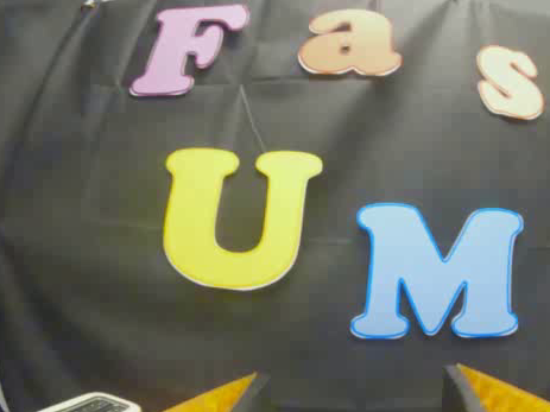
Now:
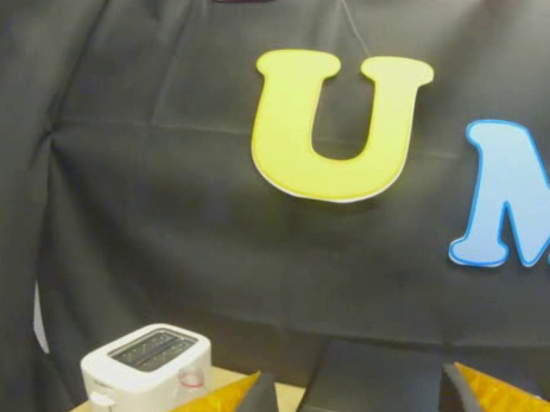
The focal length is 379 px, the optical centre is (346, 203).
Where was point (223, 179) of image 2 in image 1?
[144, 268]
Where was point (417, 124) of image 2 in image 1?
[309, 214]
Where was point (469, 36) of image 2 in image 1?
[359, 121]
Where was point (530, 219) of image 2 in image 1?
[427, 291]
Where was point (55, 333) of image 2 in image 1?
[12, 397]
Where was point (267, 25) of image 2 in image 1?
[178, 120]
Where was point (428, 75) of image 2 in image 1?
[317, 167]
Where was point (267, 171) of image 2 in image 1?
[178, 264]
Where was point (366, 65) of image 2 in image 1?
[261, 161]
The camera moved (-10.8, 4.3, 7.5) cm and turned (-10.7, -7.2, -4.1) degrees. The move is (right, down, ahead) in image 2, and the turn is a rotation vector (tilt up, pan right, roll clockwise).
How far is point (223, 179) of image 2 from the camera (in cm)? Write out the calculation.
Same point in image 1: (144, 268)
Lens distortion: too large to triangulate
Depth by eye ~ 72.4 cm
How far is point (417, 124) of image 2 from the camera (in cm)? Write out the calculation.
Same point in image 1: (309, 214)
Lens distortion: too large to triangulate
Depth by eye ~ 70.2 cm
